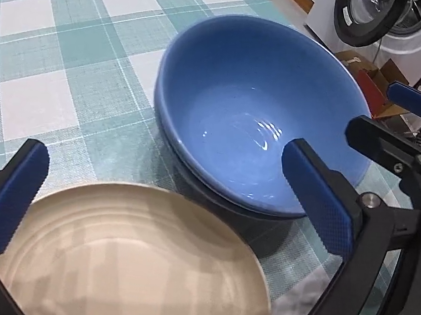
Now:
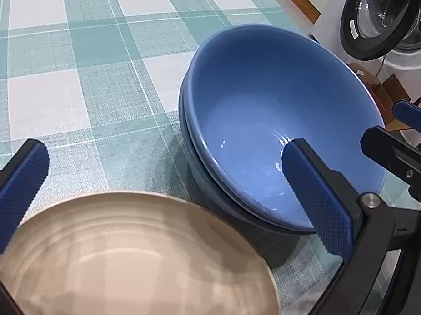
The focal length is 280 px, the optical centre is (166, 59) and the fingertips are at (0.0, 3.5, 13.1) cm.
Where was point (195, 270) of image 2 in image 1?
[182, 259]
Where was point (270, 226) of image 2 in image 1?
[256, 214]
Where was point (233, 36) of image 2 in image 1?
[208, 28]
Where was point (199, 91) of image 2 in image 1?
[173, 84]
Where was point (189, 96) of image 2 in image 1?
[161, 91]
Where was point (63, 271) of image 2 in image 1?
[55, 263]
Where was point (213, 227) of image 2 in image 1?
[199, 217]
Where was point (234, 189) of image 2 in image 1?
[214, 183]
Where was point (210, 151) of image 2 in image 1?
[185, 146]
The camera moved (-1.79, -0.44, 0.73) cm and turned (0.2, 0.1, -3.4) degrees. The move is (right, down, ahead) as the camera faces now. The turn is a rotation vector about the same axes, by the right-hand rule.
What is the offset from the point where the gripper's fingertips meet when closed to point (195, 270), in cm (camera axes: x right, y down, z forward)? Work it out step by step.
In image 1: (182, 259)
Lens distortion: too large to triangulate
Depth ≈ 16.3 cm
Right of the camera ≈ 2.2 cm
Down from the camera ≈ 15.6 cm
Offset = (right, down, depth) - fingertips = (2.2, 15.6, 16.3) - (0.0, 3.5, 13.1) = (2.2, 12.1, 3.2) cm
Is that point where the fingertips would close? no
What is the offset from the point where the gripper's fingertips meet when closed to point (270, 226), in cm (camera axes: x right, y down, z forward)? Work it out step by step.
In image 1: (256, 214)
Lens distortion: too large to triangulate
Depth ≈ 12.7 cm
Right of the camera ≈ 5.8 cm
Down from the camera ≈ 9.2 cm
Offset = (right, down, depth) - fingertips = (5.8, 9.2, 12.7) - (0.0, 3.5, 13.1) = (5.8, 5.7, -0.4) cm
Is that point where the fingertips would close? no
